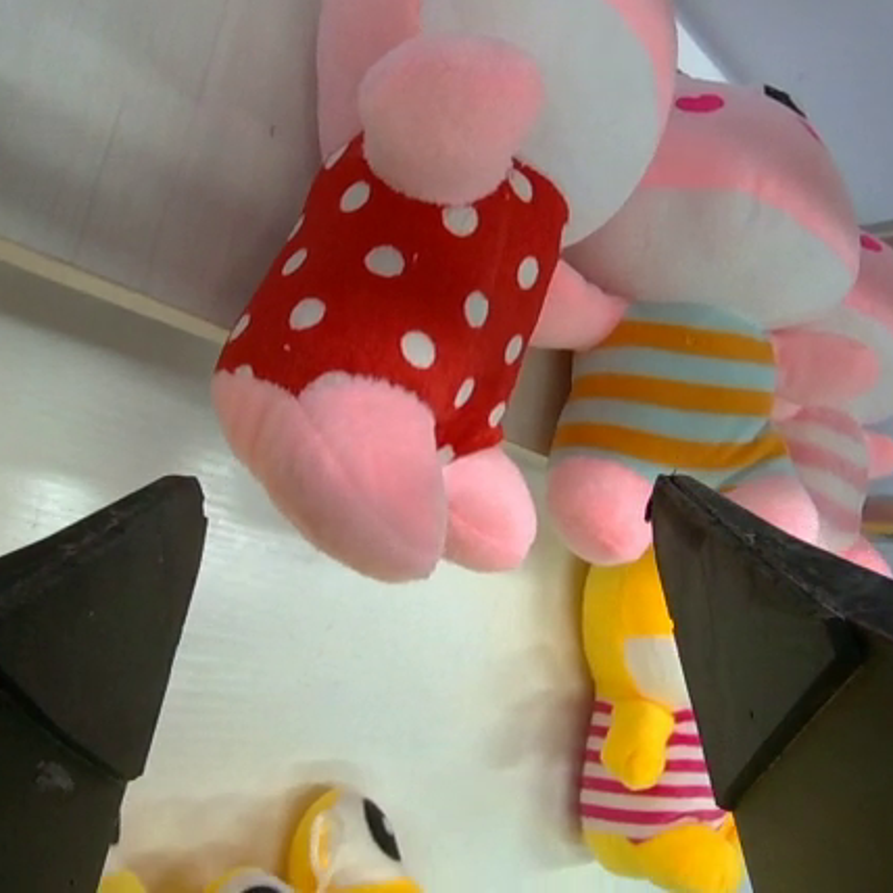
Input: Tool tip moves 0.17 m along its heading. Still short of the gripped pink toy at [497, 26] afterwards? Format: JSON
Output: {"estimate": false}
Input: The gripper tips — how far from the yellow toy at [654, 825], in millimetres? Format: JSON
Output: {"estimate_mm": 290}
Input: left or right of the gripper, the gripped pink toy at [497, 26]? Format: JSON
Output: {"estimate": "right"}
